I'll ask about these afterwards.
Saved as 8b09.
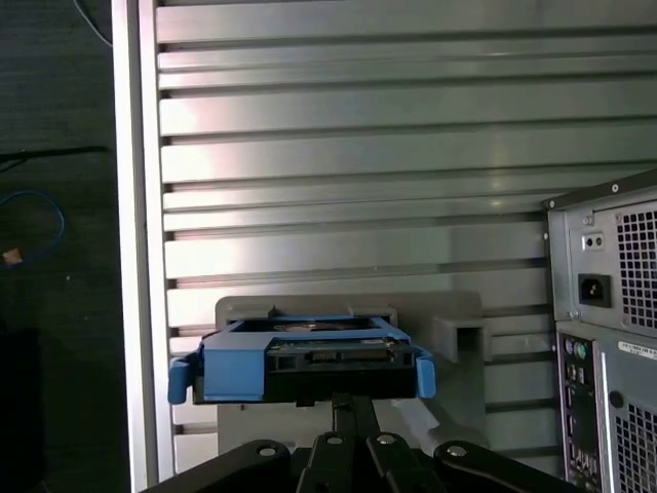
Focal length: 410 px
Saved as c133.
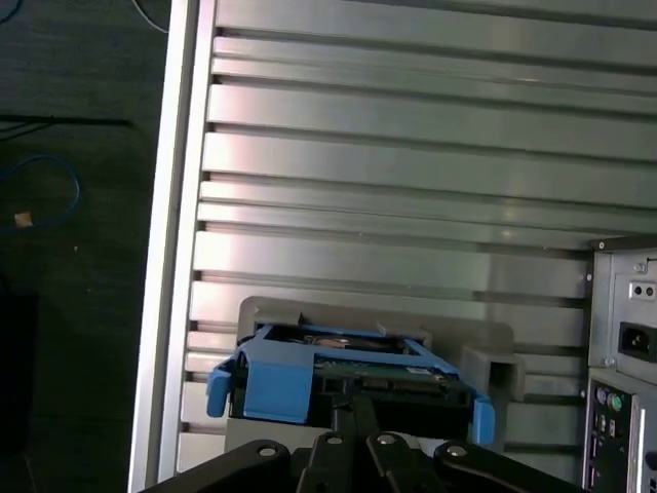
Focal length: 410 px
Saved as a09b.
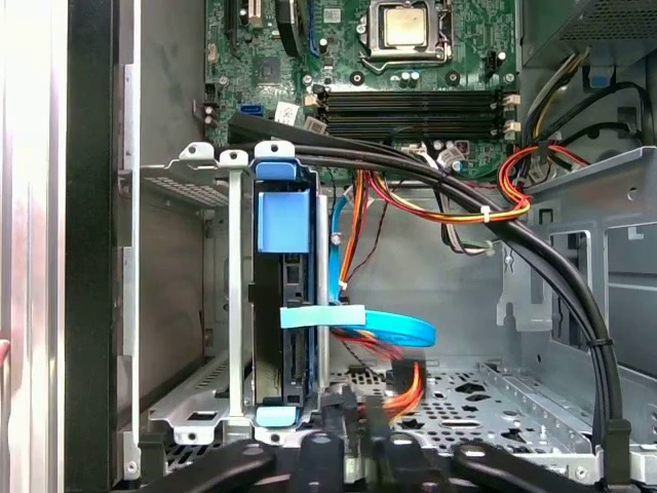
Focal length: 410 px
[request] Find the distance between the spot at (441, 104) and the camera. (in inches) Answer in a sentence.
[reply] That's 12.1 inches.
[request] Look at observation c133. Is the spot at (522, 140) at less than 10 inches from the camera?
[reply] No.
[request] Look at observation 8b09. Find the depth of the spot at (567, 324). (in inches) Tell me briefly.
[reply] Roughly 12.6 inches from the viewpoint.
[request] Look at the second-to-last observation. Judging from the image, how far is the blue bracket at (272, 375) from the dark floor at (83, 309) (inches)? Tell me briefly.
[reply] 45.9 inches
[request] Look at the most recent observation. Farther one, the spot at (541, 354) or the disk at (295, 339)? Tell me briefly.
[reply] Looks like the spot at (541, 354).
